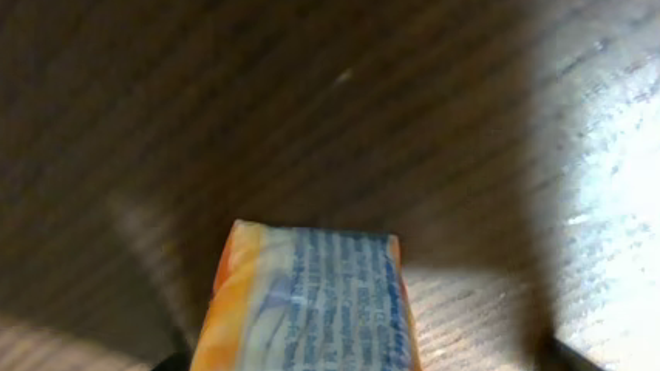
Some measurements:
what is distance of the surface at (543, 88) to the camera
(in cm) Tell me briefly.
Close to 6.2 cm.

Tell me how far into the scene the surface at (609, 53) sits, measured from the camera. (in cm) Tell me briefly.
Depth: 5.9 cm.

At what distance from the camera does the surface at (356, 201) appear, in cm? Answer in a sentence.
Its depth is about 7.3 cm.

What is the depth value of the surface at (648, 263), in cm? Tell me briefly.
Close to 7.8 cm.

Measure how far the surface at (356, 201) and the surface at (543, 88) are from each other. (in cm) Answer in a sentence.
That's roughly 2.9 cm.

